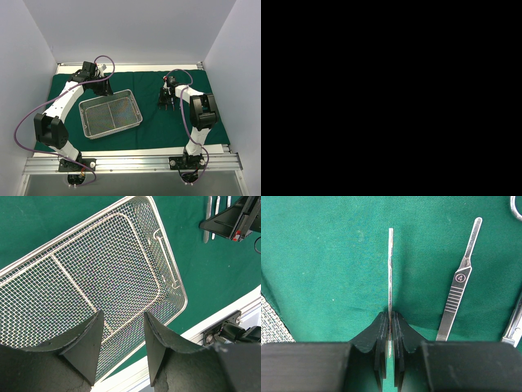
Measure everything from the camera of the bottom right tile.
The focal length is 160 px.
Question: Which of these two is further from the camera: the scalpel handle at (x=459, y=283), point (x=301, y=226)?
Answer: Point (x=301, y=226), I'd say.

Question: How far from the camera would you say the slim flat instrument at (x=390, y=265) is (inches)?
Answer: That's 4.9 in.

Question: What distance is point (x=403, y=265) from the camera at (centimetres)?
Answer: The depth is 12.3 cm.

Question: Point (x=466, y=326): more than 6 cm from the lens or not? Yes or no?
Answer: yes

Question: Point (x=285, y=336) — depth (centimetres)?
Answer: Depth: 22.1 cm.

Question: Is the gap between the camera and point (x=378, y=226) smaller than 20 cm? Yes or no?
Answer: yes

